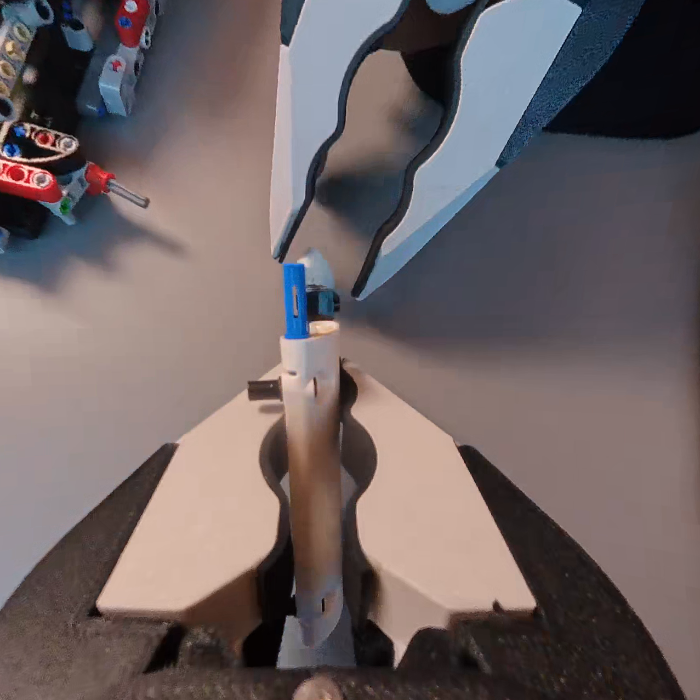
Query: Taking depth into account, what's the distance between the spot at (x=77, y=616) and the spot at (x=549, y=21) (mm)?
Result: approximately 177 millimeters
Query: Taking depth into account, what's the distance between the spot at (x=227, y=410) and the spot at (x=24, y=107) (mm)?
Result: approximately 149 millimeters
Query: Taking depth into account, what's the distance between the spot at (x=284, y=436) and the spot at (x=471, y=255) (mm)?
Result: approximately 148 millimeters
Query: Camera distance of the spot at (x=94, y=585) (mm)?
Result: approximately 60 millimeters
Query: Compared with the spot at (x=77, y=616), is the spot at (x=284, y=436) closer to the camera? Return a boolean.
Result: false
Query: Which one is closer up, the spot at (x=24, y=107) or the spot at (x=471, y=255)?
Result: the spot at (x=24, y=107)
Query: At what distance from the camera does the spot at (x=549, y=21) appear (mm)?
Result: approximately 138 millimeters
